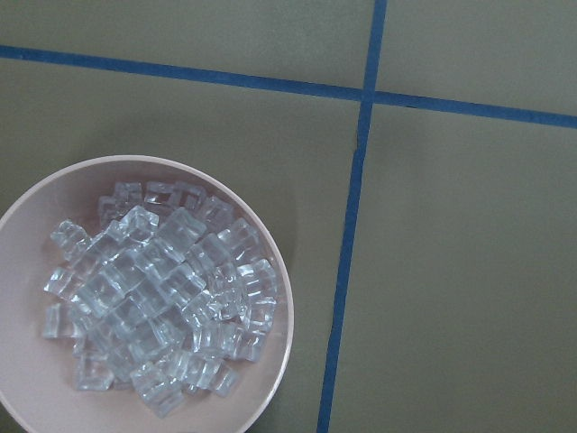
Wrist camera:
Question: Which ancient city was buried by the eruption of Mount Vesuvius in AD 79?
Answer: Pompeii was buried by the eruption of Mount Vesuvius in AD 79.

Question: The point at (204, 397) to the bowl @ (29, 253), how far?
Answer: 6.5 in

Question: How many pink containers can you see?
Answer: There is one pink container.

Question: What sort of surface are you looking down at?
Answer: A grey-beige surface

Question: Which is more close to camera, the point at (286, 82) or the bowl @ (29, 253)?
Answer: the bowl @ (29, 253)

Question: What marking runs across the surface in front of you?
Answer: Blue lines cross each other to form a grid-like pattern.

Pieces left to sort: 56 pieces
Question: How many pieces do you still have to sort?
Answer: 56 pieces

